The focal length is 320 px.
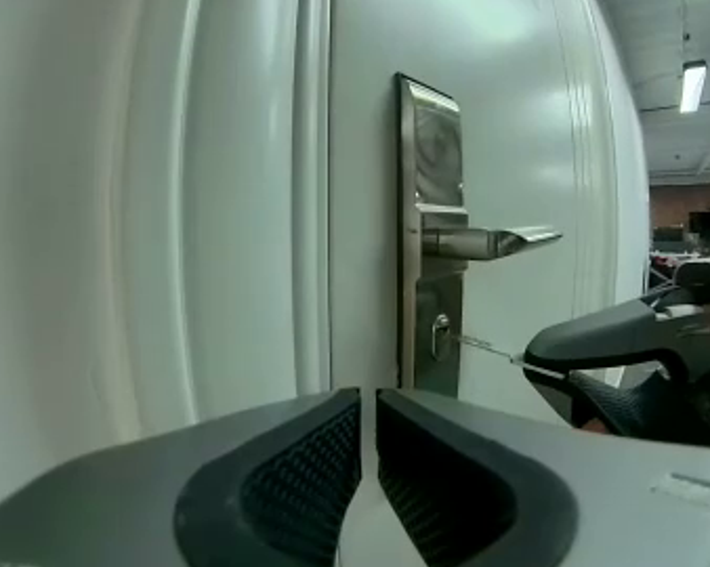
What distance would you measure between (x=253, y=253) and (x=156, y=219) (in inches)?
1.79

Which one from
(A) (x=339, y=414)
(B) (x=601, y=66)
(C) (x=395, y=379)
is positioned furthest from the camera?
(B) (x=601, y=66)

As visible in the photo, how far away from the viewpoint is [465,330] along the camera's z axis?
0.955 feet

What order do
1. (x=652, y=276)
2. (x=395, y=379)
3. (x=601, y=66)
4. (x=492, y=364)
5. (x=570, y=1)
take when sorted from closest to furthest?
1. (x=395, y=379)
2. (x=492, y=364)
3. (x=570, y=1)
4. (x=601, y=66)
5. (x=652, y=276)

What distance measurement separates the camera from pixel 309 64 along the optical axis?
0.152m

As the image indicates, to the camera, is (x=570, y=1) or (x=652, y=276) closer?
(x=570, y=1)

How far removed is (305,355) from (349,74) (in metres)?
0.175

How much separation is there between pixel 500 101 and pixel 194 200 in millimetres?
336

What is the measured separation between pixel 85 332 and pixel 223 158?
0.307 feet

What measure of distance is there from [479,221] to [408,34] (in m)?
0.180

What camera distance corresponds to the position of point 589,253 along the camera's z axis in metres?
0.603

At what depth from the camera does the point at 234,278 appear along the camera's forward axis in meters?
0.142

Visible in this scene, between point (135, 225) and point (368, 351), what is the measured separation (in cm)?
15.8

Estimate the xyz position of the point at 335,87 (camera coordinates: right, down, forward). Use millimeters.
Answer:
(-13, -118, 170)

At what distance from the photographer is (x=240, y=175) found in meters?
0.136

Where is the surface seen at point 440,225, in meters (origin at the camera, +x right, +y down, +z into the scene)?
(0.064, -0.043, 0.230)

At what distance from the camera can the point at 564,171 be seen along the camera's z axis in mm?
455

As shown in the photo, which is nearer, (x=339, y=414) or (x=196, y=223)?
(x=339, y=414)

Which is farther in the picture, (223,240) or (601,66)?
(601,66)

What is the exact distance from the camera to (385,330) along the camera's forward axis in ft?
0.734

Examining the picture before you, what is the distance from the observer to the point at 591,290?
65.0cm

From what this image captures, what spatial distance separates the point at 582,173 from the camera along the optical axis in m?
0.540

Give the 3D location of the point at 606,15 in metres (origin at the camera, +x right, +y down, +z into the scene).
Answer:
(1.427, -1.478, 1.101)
